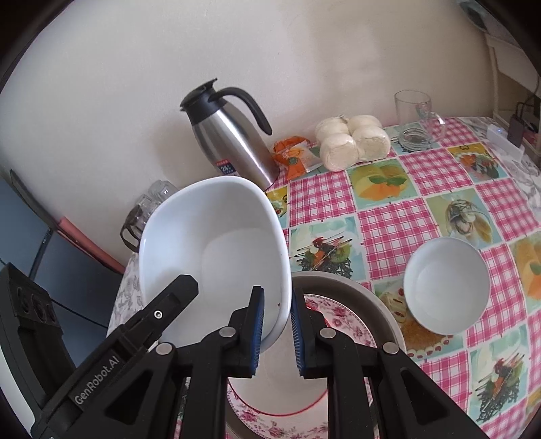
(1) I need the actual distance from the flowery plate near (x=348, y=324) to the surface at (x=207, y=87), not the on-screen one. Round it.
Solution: 45 centimetres
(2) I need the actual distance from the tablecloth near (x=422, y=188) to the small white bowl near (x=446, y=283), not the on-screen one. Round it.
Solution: 18 centimetres
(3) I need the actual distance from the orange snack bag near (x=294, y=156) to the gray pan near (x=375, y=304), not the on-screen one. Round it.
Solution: 34 centimetres
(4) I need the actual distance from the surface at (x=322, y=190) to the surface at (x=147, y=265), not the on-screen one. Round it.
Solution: 34 centimetres
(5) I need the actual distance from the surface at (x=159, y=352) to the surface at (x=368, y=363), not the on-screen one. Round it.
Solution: 8 centimetres
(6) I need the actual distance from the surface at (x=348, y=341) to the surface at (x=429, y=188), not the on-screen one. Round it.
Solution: 35 centimetres
